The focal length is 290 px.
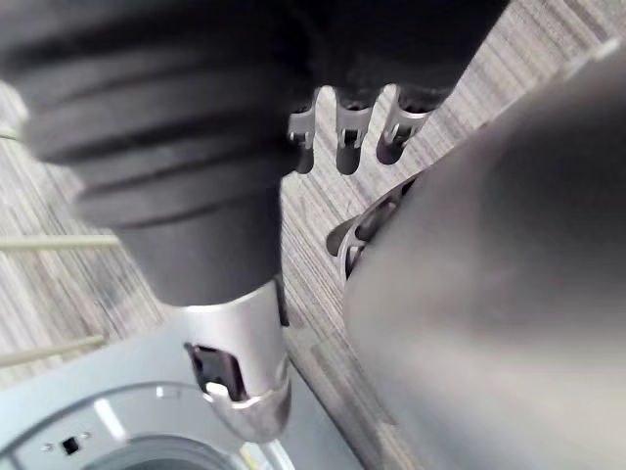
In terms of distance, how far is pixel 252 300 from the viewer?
62 mm

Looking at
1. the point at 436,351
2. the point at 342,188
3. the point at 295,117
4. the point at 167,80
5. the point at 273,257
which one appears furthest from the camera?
the point at 342,188

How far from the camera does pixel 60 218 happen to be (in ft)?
2.776

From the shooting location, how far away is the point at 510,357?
0.076 m

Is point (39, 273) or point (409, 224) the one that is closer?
point (409, 224)

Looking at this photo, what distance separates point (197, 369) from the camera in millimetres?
71

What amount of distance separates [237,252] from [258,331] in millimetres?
22

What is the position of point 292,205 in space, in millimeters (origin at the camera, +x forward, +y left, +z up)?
(620, 27, 86)

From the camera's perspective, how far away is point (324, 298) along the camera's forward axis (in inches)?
24.19

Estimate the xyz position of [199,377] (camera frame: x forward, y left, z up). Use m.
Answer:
(0.073, 0.026, -0.032)

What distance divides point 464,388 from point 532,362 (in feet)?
0.077

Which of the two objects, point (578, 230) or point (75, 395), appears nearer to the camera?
point (578, 230)

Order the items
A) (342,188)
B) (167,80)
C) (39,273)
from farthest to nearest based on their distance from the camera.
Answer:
(39,273) > (342,188) > (167,80)

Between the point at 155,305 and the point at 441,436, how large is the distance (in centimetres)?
81.1

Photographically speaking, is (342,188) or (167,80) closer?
(167,80)

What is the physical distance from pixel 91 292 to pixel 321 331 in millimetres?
700

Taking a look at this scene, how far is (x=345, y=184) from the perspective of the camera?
58.3 centimetres

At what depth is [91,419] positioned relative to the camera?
314 millimetres

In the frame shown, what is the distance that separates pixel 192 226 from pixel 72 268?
1067 mm

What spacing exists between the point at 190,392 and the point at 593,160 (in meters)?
0.476

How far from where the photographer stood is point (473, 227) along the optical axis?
9.1 cm

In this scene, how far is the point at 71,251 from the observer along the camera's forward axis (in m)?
0.866

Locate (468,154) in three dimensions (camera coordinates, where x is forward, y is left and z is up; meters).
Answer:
(0.105, -0.057, 0.033)
